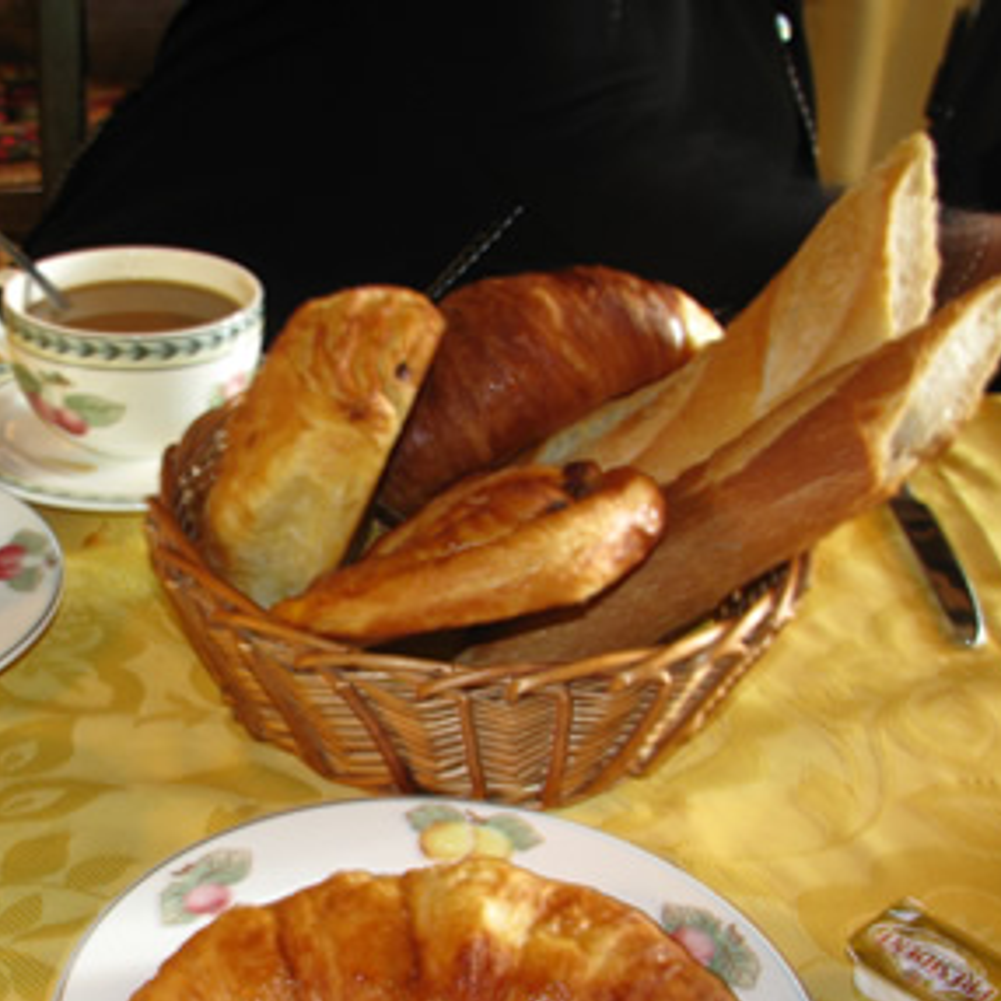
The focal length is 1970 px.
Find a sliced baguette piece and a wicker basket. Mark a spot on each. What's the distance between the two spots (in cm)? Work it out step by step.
Sliced baguette piece: at (792, 477), depth ~ 61.0 cm
Wicker basket: at (446, 701), depth ~ 61.5 cm
Difference across the image ~ 12.7 cm
Depth difference = 61.5 - 61.0 = 0.5 cm
Distance = sqrt(difference across the image**2 + depth difference**2) = sqrt(12.7**2 + 0.5**2) = 12.7 cm
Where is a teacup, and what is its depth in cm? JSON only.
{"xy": [124, 341], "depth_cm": 78.5}
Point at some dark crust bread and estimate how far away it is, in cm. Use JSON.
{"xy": [533, 369], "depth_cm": 72.7}
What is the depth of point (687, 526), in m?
0.637
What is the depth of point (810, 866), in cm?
64.8
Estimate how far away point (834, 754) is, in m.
0.691
